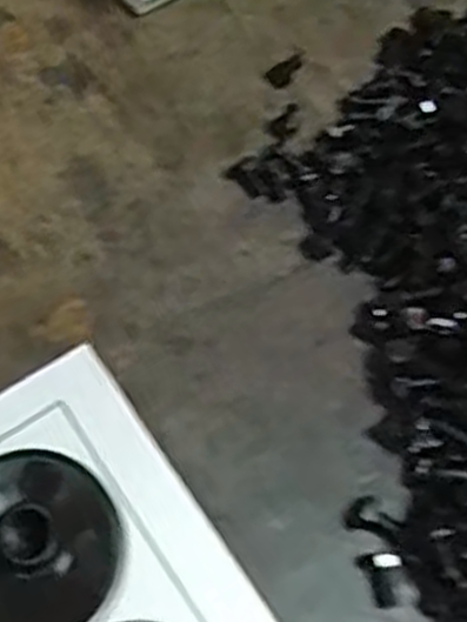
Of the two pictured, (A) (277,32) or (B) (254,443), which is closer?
(B) (254,443)

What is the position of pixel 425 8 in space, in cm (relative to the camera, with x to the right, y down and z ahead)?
(10.5, -16.6, 51.0)

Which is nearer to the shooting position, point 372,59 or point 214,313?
point 214,313

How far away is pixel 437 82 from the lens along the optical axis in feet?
1.579

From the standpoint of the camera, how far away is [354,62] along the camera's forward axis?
0.499 metres

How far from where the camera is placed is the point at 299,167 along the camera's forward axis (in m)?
0.466

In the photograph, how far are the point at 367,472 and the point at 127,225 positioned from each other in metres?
0.154

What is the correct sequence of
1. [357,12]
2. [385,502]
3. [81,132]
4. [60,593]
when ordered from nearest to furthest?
[60,593] < [385,502] < [81,132] < [357,12]

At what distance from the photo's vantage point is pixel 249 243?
0.452 metres

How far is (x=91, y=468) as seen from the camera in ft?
1.268

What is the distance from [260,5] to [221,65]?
47 mm

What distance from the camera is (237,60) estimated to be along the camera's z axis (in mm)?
494

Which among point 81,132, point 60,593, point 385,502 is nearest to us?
point 60,593

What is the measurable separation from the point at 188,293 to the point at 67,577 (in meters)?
0.136

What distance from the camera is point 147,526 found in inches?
15.16

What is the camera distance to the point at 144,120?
0.471m

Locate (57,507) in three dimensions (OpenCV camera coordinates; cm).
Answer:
(-7.0, 7.7, 37.5)

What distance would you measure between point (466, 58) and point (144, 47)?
167 mm

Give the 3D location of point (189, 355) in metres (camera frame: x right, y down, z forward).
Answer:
(-0.020, 0.019, 0.424)

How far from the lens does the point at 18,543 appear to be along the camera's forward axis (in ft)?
1.217

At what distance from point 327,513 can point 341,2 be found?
27.9 cm

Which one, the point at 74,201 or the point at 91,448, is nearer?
the point at 91,448
